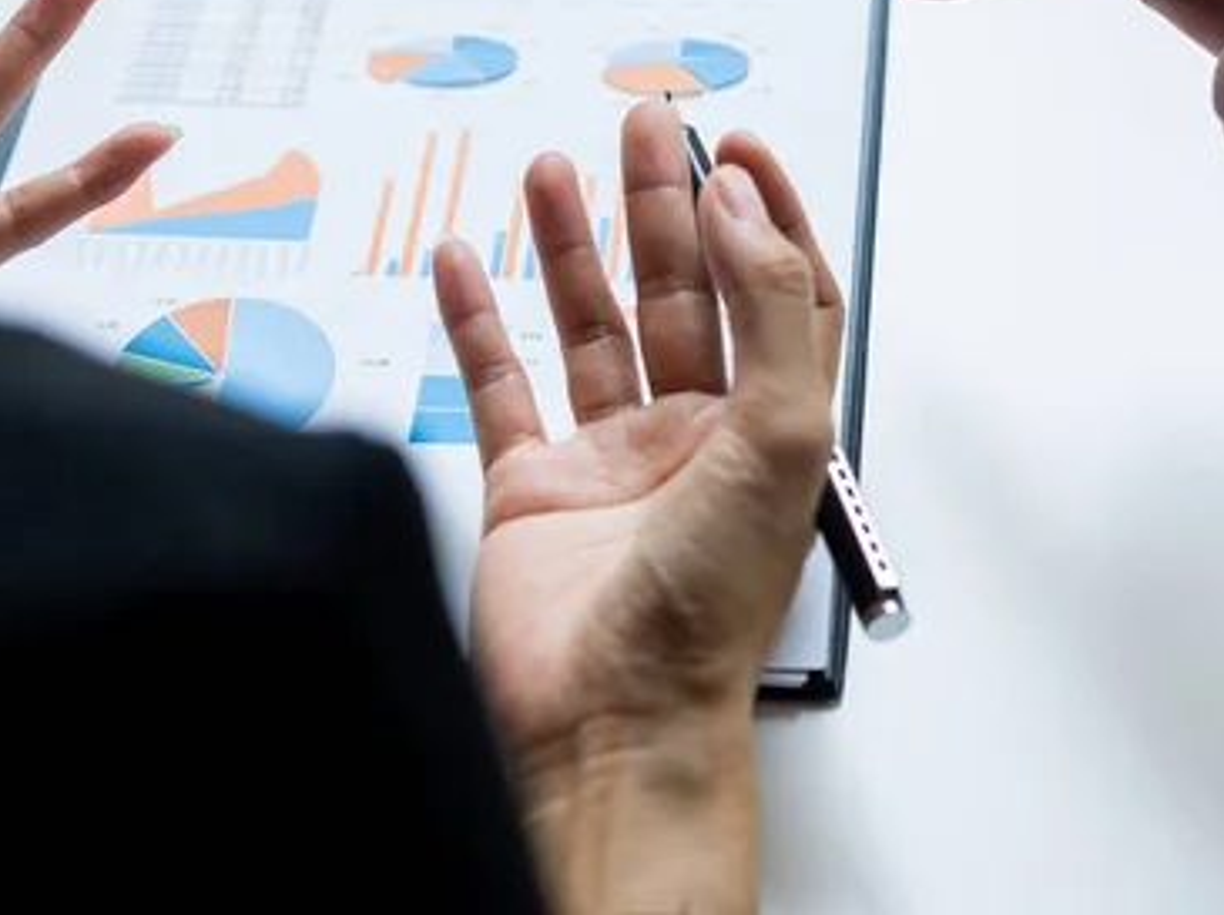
(1) How wide does the black pen measure (meters)? Just the number.
Solution: 0.010
(2) Distance, the black pen located at (840, 504) to the clipboard located at (440, 75) (meters)? Just the number.
Solution: 0.186
(3) how long is the black pen
Give it in meters. Just the number.
Solution: 0.121
(4) Tell me the distance from the viewpoint to the clipboard. Give it in meters. Just the number.
Solution: 0.763
